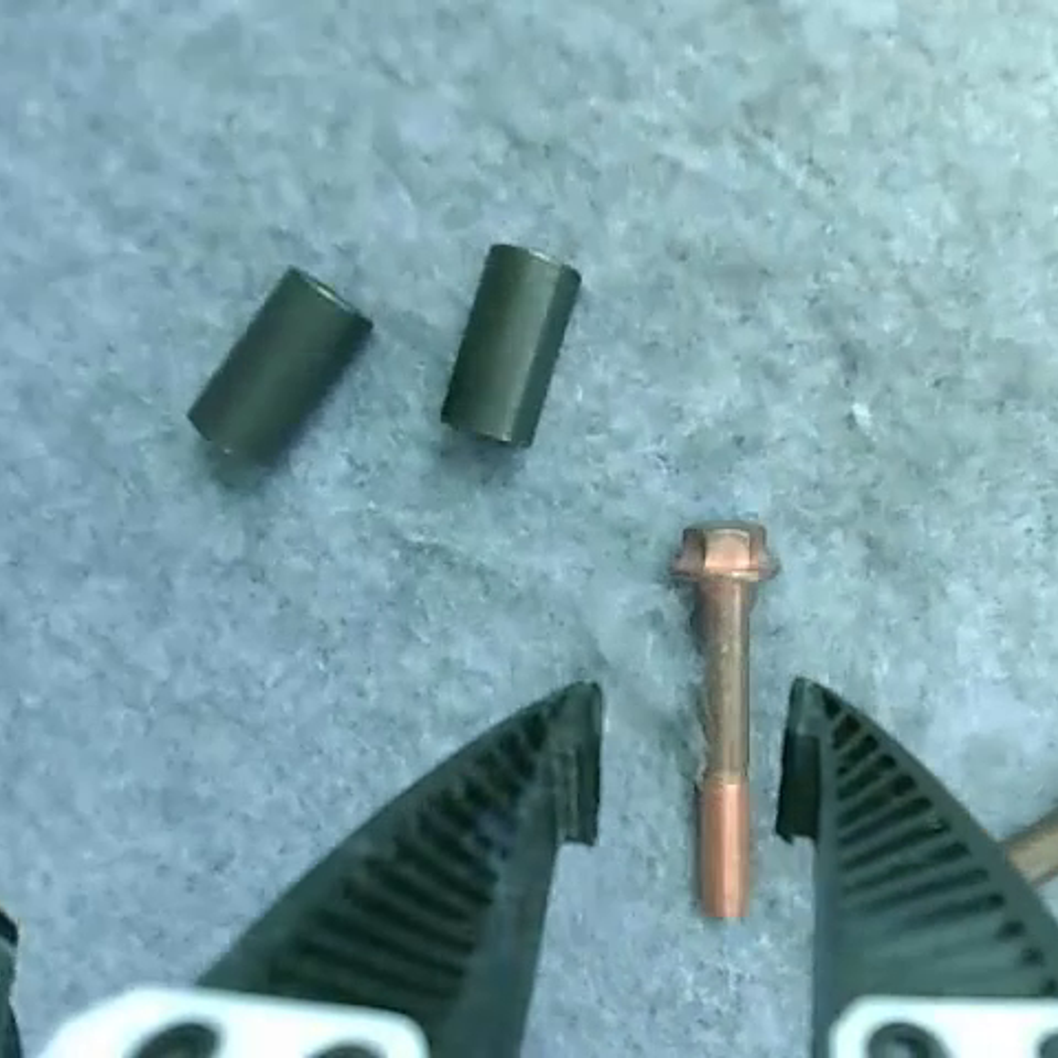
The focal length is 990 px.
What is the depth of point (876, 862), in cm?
9.3
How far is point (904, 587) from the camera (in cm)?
19.2
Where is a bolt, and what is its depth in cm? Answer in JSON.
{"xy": [724, 556], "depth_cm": 17.7}
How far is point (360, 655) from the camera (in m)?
0.195
